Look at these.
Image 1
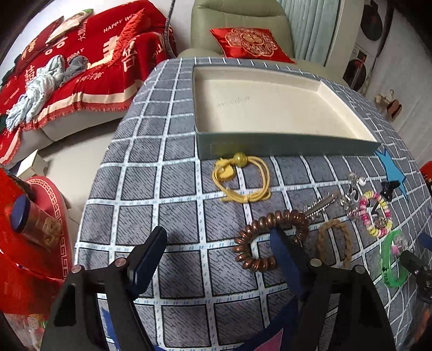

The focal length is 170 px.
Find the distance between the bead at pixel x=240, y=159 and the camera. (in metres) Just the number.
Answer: 0.154
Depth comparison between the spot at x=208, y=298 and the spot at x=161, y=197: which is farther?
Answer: spot at x=161, y=197
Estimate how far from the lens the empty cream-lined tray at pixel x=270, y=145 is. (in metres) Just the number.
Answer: 0.155
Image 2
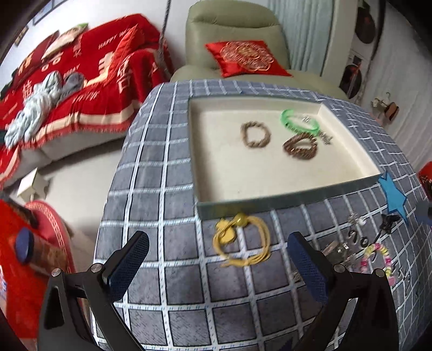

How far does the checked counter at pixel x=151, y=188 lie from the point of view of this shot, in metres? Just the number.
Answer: 0.183
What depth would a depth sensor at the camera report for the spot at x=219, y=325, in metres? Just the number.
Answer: 0.103
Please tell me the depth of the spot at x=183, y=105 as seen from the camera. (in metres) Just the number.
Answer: 0.300
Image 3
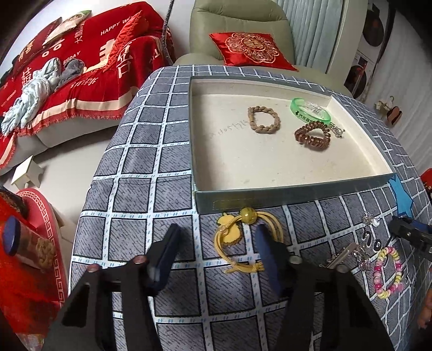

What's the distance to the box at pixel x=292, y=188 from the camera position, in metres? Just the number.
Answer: 0.113
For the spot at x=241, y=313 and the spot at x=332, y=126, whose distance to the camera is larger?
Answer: spot at x=332, y=126
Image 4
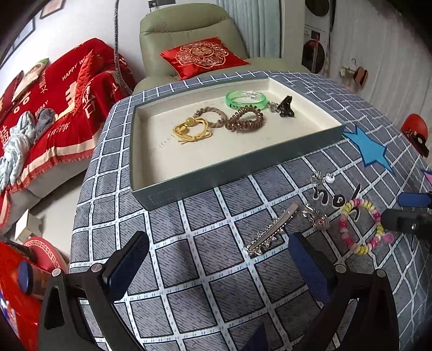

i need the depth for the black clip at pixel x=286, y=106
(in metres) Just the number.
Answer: 0.233
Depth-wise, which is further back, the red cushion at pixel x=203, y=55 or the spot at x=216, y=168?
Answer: red cushion at pixel x=203, y=55
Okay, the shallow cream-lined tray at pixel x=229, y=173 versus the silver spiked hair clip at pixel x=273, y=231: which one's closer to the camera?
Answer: silver spiked hair clip
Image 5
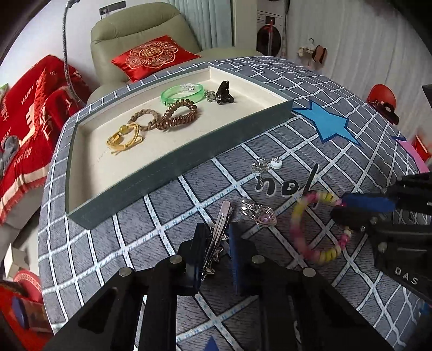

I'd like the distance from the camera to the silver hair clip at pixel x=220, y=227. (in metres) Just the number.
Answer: 0.125
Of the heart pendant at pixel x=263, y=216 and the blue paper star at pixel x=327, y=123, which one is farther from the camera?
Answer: blue paper star
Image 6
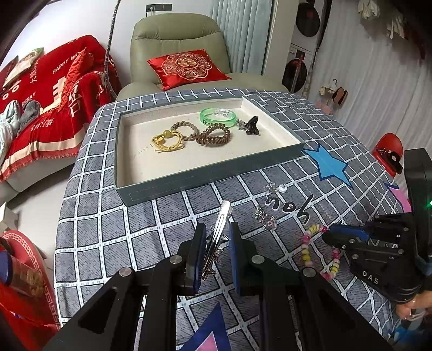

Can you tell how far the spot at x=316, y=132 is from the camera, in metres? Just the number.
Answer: 0.362
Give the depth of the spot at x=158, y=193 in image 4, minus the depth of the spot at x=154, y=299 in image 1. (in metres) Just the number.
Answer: 0.049
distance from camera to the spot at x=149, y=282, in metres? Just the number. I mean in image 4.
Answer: 0.119
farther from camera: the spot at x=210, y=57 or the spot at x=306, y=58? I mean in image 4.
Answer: spot at x=306, y=58
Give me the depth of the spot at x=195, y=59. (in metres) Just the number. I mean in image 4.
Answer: 0.717
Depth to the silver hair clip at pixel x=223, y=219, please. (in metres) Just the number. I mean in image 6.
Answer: 0.125
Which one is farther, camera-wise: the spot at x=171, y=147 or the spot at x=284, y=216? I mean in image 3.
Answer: spot at x=171, y=147
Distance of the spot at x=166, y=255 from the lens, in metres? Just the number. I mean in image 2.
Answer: 0.141
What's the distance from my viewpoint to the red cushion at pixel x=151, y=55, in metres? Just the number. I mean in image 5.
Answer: 0.651
